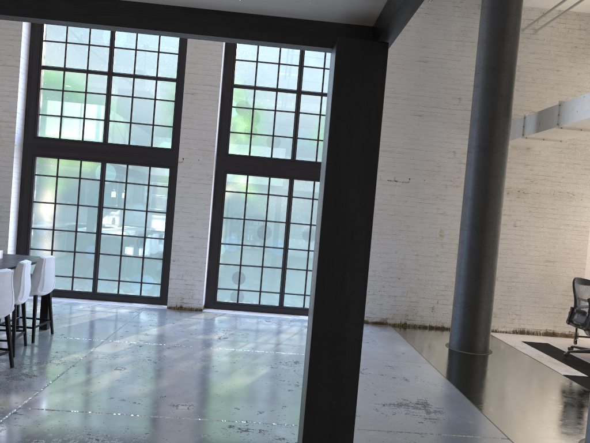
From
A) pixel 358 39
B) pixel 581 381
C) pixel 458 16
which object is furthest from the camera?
pixel 458 16

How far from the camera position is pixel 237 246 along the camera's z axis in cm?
832

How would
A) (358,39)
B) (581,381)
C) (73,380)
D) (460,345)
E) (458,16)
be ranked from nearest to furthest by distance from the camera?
(358,39) → (73,380) → (581,381) → (460,345) → (458,16)

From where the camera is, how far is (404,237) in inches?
320

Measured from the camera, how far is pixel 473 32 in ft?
26.4

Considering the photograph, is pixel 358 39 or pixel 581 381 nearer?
pixel 358 39

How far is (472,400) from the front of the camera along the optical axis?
493 centimetres

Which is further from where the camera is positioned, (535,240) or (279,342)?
(535,240)

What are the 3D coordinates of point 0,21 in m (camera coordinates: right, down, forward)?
(-4.44, -3.13, 7.70)

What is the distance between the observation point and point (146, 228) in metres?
8.23

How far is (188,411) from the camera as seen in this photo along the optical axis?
13.5ft

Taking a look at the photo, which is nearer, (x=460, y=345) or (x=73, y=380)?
(x=73, y=380)

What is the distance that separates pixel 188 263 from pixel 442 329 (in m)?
4.17

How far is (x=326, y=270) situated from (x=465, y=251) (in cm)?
574

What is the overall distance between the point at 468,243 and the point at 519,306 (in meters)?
2.21

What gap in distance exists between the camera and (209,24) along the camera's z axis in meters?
1.63

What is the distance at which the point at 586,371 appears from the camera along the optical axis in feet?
20.8

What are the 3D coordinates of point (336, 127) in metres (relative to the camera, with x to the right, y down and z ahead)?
(0.12, -0.31, 1.54)

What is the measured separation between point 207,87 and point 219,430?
555 centimetres

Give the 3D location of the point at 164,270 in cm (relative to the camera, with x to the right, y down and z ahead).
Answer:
(-210, 66, 821)

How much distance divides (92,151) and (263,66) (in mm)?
3038

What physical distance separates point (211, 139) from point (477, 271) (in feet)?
14.3

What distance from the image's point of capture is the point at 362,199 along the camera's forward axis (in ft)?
5.09
